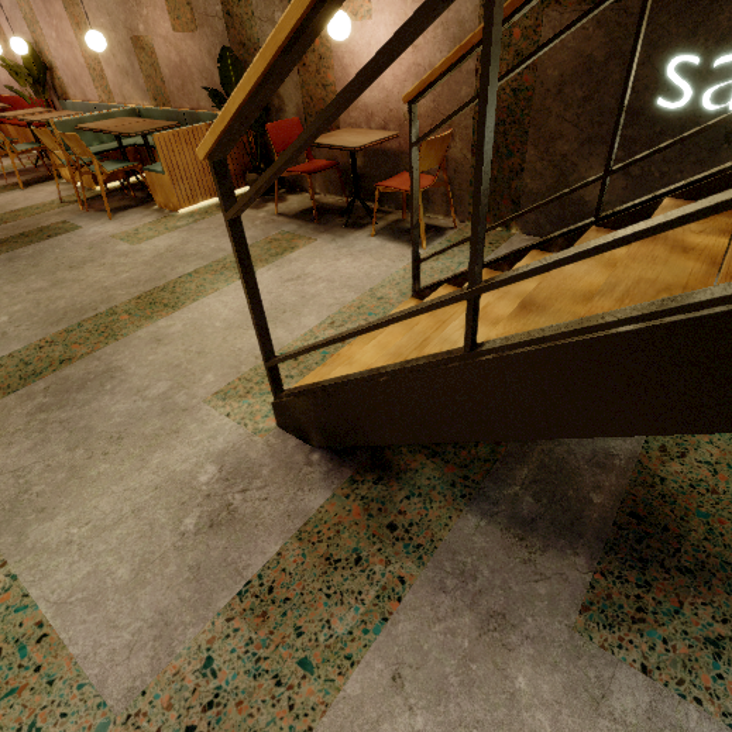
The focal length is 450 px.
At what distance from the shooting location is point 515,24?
10.4 feet

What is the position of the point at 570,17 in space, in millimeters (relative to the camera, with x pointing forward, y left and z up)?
(2958, -1386, 2356)

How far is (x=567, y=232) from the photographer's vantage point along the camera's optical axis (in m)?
2.07

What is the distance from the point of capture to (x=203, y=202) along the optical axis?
5.32 m

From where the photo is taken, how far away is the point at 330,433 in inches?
78.0

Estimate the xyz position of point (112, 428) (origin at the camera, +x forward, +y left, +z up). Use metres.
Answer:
(2.40, 1.30, -0.32)

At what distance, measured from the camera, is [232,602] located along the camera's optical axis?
162 cm

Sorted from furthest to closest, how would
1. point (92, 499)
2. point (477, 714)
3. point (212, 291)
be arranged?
1. point (212, 291)
2. point (92, 499)
3. point (477, 714)

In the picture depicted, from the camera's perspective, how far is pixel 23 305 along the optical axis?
142 inches

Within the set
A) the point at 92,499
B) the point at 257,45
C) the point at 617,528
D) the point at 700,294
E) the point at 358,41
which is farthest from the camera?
the point at 257,45

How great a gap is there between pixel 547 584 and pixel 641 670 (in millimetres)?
334

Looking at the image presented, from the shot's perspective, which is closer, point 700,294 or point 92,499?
point 700,294

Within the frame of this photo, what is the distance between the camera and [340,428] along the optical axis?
1900mm

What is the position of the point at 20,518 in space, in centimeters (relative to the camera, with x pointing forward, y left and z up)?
(200, 146, -64)

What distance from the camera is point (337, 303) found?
10.6 ft

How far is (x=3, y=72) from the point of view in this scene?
8848 mm

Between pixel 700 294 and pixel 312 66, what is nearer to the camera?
pixel 700 294

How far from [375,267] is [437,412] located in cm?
241

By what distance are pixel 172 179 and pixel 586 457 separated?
488cm

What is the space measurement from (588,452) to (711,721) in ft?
3.21

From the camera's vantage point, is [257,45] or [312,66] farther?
[257,45]

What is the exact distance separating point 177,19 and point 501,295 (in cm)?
572

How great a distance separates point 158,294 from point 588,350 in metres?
3.37
